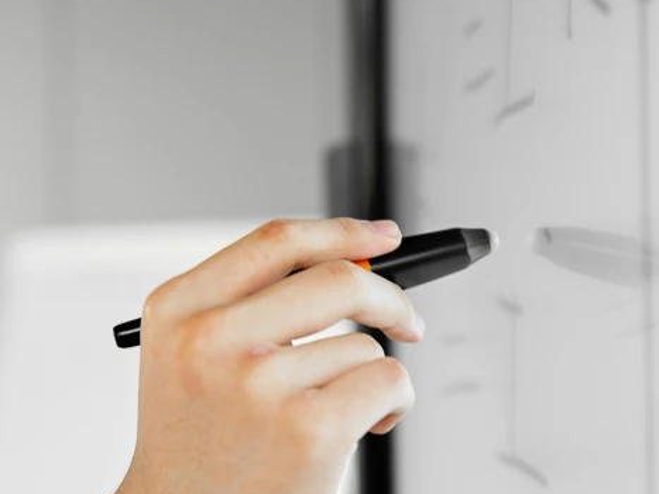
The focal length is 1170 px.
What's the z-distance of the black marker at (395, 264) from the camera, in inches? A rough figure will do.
17 inches

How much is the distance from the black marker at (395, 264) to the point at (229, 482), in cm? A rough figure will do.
10 centimetres

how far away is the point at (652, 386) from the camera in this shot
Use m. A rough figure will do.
0.37 metres

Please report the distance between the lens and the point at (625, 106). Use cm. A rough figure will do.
38 centimetres

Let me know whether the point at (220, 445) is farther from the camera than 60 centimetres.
nope

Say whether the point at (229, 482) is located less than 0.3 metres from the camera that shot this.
nope

